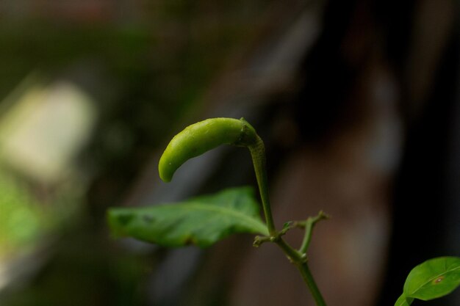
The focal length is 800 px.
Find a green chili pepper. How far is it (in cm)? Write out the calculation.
Position in the image: (203, 141)
Edge pixels: (159, 161), (248, 123)
Size in pixels = sqrt((248 - 159)^2 + (161 - 123)^2) = 97 px
True size ≈ 2.4 cm
Distance from the camera = focal length * true size / size in pixels = 800 * 2.4 / 97 = 19.8 cm
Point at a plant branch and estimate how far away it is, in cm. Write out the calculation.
Position in the image: (310, 230)
Edge pixels: (300, 252), (321, 210)
Size in pixels = sqrt((321 - 300)^2 + (252 - 210)^2) = 47 px
True size ≈ 1.4 cm
Distance from the camera = focal length * true size / size in pixels = 800 * 1.4 / 47 = 23.8 cm
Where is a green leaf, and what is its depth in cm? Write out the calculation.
Position in the image: (192, 219)
Edge pixels: (111, 227), (258, 212)
Size in pixels = sqrt((258 - 111)^2 + (227 - 212)^2) = 148 px
True size ≈ 5.3 cm
Distance from the camera = focal length * true size / size in pixels = 800 * 5.3 / 148 = 28.6 cm
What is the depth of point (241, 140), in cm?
20.6
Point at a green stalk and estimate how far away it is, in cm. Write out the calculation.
Position in the image: (262, 180)
Edge pixels: (256, 135), (272, 235)
Size in pixels = sqrt((272 - 256)^2 + (235 - 135)^2) = 101 px
True size ≈ 2.7 cm
Distance from the camera = focal length * true size / size in pixels = 800 * 2.7 / 101 = 21.4 cm
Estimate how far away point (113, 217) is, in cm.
29.1
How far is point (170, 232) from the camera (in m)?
0.286
